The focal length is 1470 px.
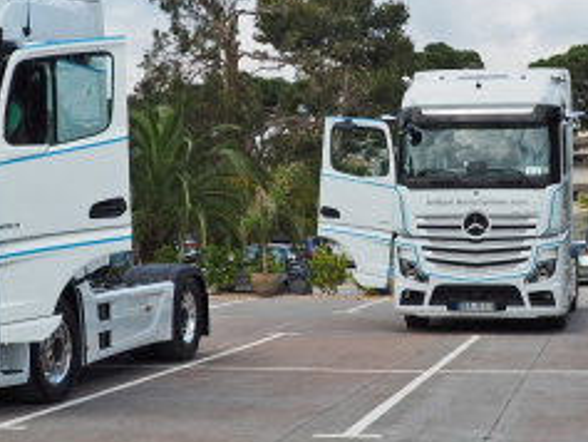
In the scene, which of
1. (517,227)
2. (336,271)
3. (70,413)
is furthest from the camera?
(336,271)

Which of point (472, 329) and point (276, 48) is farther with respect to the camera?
point (276, 48)

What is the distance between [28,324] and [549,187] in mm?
9528

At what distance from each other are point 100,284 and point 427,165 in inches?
265

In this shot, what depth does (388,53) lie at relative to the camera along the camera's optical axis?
56446 mm

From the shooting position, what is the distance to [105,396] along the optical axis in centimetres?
1325

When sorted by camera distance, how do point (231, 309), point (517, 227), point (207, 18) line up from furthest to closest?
point (207, 18) > point (231, 309) > point (517, 227)

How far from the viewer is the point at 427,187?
63.9 ft

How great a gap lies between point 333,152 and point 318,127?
3100 cm

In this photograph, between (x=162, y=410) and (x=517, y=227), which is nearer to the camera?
(x=162, y=410)

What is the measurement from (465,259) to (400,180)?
1387 mm

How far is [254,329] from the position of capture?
70.8ft

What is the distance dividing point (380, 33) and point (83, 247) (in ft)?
150

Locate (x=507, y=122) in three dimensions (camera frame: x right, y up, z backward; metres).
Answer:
(2.85, 1.31, -19.52)

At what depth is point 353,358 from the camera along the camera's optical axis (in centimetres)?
1648

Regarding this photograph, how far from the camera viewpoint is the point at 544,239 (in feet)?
63.6

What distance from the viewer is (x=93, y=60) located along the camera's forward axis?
39.7ft

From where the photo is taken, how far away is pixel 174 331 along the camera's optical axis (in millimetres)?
16149

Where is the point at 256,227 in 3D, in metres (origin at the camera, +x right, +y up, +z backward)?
(-0.88, -0.15, -35.00)

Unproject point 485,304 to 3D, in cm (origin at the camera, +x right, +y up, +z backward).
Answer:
(254, -110, -1943)

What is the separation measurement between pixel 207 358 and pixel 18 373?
501 cm

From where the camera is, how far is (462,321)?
22575 mm

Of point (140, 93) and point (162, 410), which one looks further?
point (140, 93)
